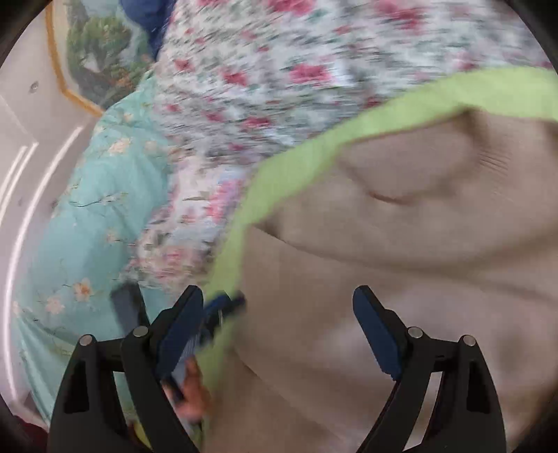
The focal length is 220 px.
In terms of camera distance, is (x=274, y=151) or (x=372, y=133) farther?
(x=274, y=151)

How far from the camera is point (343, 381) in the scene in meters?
0.118

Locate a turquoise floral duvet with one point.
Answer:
[87, 227]

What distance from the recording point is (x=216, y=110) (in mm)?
336

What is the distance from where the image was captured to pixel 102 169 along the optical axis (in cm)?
40.6

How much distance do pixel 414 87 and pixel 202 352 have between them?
49.0 centimetres

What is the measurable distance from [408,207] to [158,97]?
54.5 centimetres

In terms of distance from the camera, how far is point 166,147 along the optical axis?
0.514 meters

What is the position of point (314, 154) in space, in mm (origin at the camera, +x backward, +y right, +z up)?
(-285, 53, 105)

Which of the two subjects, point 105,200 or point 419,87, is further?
point 105,200

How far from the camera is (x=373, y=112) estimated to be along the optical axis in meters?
0.211

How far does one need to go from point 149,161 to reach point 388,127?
558 mm

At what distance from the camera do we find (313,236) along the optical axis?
228 millimetres

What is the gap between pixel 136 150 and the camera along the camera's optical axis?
1.509ft

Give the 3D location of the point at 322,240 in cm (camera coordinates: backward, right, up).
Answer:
(-21.6, 4.6, -1.1)

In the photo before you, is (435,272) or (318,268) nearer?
(435,272)

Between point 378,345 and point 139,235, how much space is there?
592 millimetres

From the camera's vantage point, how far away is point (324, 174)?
0.810ft
